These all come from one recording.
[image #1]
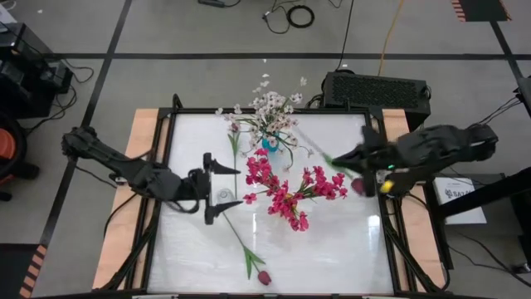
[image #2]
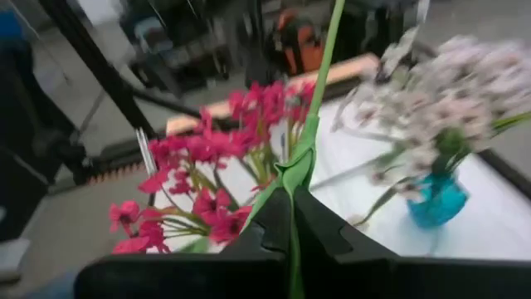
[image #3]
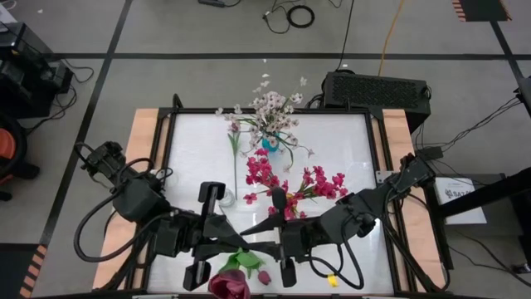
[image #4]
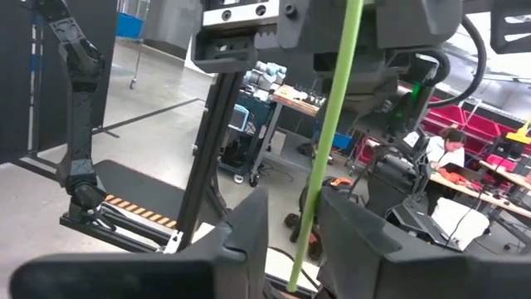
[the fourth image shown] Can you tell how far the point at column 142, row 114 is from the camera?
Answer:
136.7 inches, roughly.
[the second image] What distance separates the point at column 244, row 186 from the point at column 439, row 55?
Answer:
Close to 18.0 inches.
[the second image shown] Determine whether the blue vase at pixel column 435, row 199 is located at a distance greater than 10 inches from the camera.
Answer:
yes
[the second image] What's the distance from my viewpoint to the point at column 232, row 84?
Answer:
Somewhere near 108.5 inches.
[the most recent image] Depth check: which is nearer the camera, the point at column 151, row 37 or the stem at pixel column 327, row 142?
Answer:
The stem at pixel column 327, row 142 is closer.
